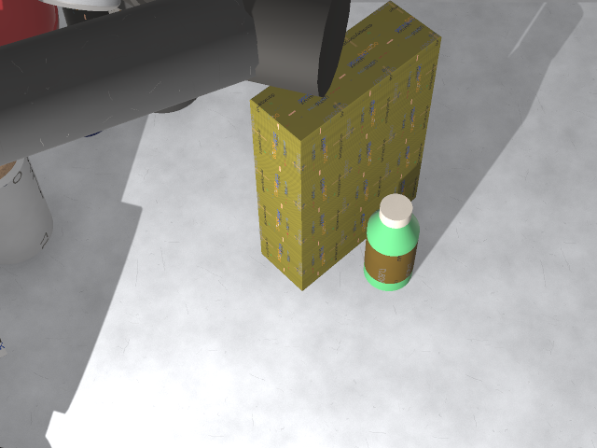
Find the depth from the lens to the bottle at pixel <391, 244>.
roughly 914 mm
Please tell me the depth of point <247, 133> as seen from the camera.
roughly 1094 mm
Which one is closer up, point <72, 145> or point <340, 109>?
point <340, 109>
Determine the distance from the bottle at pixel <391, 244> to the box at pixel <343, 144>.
roughly 125 mm
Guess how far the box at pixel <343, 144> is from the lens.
roughly 837 mm
